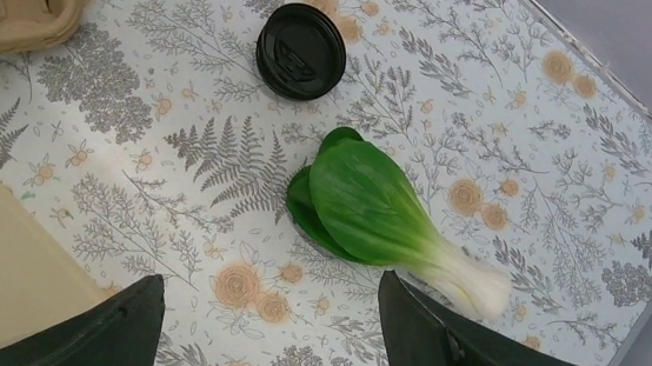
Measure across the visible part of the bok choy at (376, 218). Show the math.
Actual size ≈ 23.0 cm
Edges: (310, 166), (499, 315)
Size in pixels = √((499 - 310)² + (315 - 166)²) = 241 px
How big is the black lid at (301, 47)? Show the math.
Actual size ≈ 9.5 cm
Edges: (301, 4), (301, 99)
Size in pixels = 99 - 4 = 95 px
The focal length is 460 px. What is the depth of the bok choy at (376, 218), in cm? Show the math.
Distance = focal length · actual size / size in pixels = 460 · 23.0 / 241 = 43.9 cm
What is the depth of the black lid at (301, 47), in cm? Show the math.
Distance = focal length · actual size / size in pixels = 460 · 9.5 / 95 = 46.0 cm
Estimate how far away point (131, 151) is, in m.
0.45
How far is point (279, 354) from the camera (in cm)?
45.4
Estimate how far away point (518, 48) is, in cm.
53.4
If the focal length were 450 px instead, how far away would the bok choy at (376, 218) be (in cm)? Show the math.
Distance = focal length · actual size / size in pixels = 450 · 23.0 / 241 = 42.9 cm
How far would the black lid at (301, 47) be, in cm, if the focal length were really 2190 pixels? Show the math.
Distance = focal length · actual size / size in pixels = 2190 · 9.5 / 95 = 219.0 cm
